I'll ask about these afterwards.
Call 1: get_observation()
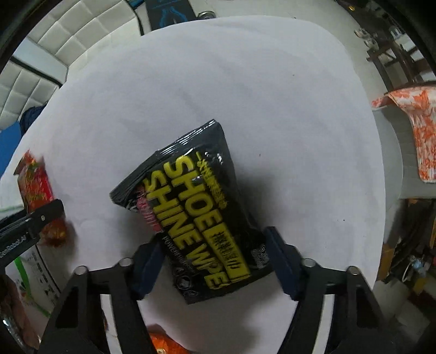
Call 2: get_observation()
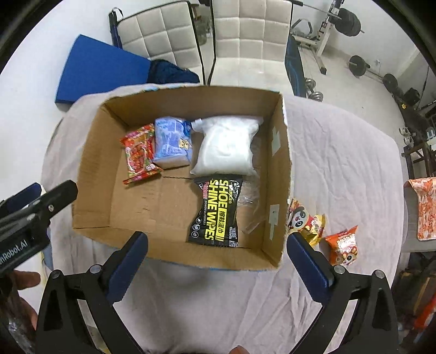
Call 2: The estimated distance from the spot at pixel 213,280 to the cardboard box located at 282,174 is 0.205 m.
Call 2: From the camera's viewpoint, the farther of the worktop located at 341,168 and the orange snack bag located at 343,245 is the worktop.
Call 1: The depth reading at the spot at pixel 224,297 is 0.123 m.
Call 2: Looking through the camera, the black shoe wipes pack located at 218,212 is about 0.258 m away.
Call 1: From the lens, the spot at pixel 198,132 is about 0.084 m away.
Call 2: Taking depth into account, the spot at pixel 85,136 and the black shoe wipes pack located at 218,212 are 0.386 m apart.
